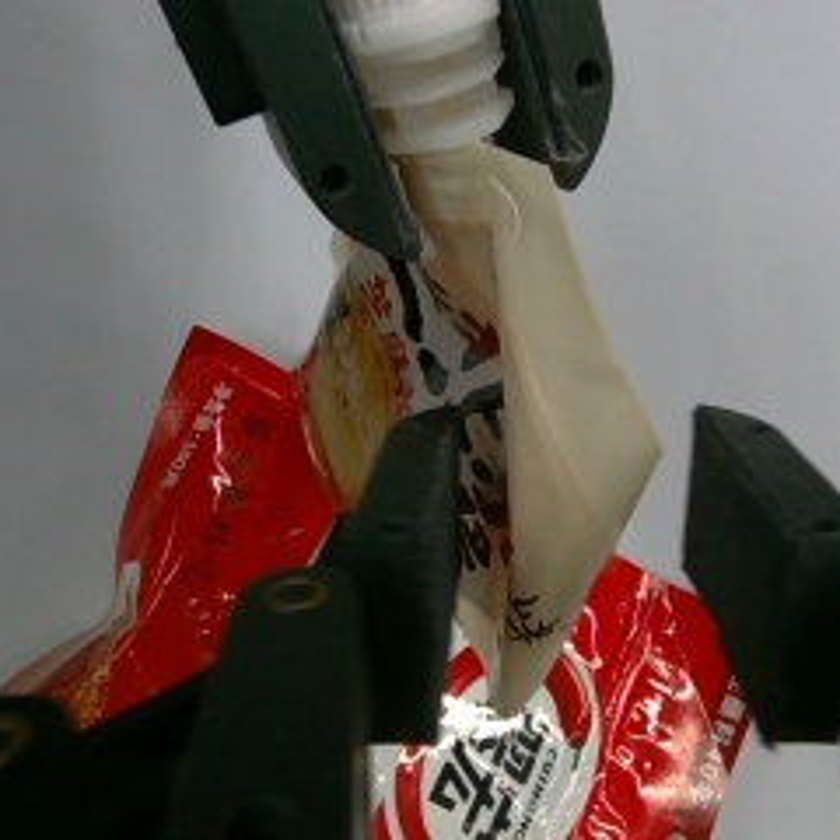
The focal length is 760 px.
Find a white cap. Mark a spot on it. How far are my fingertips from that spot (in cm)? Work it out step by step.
Where the fingertips would meet: pixel (573, 463), depth ≈ 11.2 cm
White cap: pixel (425, 43), depth ≈ 7.4 cm
Forward = object depth - fingertip depth = 7.4 - 11.2 = -3.8 cm
Right of the fingertips ≈ -1.7 cm
Down from the fingertips ≈ -4.3 cm
Total distance = √(forward² + right² + down²) = √((-3.8)² + (-1.7)² + (-4.3)²) = 6.0 cm
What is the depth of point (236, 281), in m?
0.26
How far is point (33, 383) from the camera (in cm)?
23.8
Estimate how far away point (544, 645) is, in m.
0.10
